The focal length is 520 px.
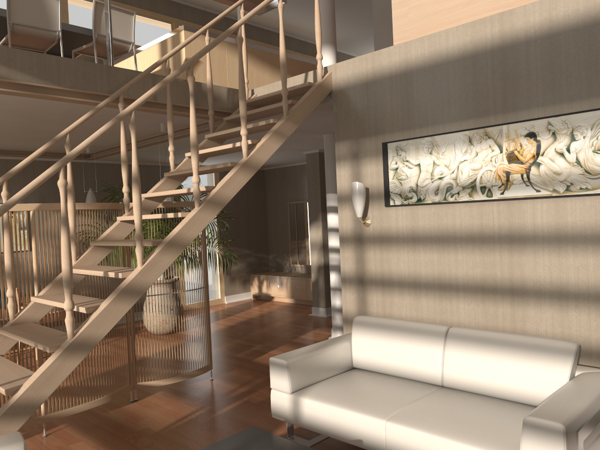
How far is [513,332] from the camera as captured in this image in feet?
10.9

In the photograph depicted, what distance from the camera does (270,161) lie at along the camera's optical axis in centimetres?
866

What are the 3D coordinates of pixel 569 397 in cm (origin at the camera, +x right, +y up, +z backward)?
(123, -79, -238)

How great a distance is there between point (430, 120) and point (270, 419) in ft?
8.00

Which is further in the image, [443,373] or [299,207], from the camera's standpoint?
[299,207]

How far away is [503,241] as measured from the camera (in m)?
3.35

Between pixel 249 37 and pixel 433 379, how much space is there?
8.05m

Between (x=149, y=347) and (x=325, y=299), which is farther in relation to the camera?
(x=325, y=299)

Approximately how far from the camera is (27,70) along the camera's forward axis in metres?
3.60

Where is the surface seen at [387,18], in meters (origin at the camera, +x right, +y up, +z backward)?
(1.37, 3.24, -8.16)

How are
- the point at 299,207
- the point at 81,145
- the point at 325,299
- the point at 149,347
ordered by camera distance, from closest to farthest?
1. the point at 81,145
2. the point at 149,347
3. the point at 325,299
4. the point at 299,207

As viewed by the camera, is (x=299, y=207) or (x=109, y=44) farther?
(x=299, y=207)

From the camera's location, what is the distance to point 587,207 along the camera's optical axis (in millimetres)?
3002

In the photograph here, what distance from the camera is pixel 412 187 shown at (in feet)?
12.4

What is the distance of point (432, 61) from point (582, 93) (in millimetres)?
1032

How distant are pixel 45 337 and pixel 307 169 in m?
5.12

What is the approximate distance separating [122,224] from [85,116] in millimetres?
822

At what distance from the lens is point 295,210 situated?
931 cm

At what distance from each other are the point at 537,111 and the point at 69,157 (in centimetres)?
272

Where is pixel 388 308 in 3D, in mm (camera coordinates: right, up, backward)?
(679, -643, -4001)

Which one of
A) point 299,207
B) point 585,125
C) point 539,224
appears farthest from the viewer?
point 299,207

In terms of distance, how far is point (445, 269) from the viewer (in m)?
3.65

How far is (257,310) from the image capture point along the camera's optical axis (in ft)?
27.0
